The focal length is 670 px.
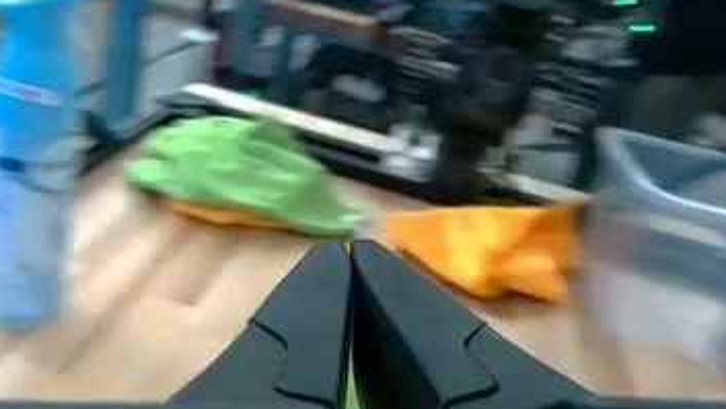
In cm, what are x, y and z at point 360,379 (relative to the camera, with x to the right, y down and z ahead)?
(-0.1, 2.4, 9.3)

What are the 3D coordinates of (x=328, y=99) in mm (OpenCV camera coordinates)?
(-131, -378, 2378)

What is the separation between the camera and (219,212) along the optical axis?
24.92 inches

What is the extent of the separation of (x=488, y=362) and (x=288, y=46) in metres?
2.027

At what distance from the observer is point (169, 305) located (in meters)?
0.517

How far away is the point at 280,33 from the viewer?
1.970 meters

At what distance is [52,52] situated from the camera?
37.6cm

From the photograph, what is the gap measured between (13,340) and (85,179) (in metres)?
0.248

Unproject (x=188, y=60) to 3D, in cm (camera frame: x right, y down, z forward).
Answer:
(-102.2, -83.9, 375.5)

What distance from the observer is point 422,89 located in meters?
0.629

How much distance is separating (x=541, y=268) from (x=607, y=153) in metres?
0.125

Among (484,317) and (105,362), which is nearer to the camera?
(105,362)

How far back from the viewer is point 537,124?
2.015 ft

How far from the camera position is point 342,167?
2.678ft

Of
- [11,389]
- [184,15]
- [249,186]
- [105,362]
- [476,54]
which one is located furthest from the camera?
[184,15]

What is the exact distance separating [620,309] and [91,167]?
53.3cm

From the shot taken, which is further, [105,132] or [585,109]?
[105,132]

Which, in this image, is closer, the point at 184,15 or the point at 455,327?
the point at 455,327

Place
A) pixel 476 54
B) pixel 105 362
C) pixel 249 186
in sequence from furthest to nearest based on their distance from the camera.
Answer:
pixel 249 186, pixel 476 54, pixel 105 362

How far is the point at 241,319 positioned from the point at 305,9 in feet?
4.750

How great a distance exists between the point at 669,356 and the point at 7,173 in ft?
1.863

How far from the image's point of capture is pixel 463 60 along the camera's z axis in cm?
60.5

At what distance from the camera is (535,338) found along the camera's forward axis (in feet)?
1.986
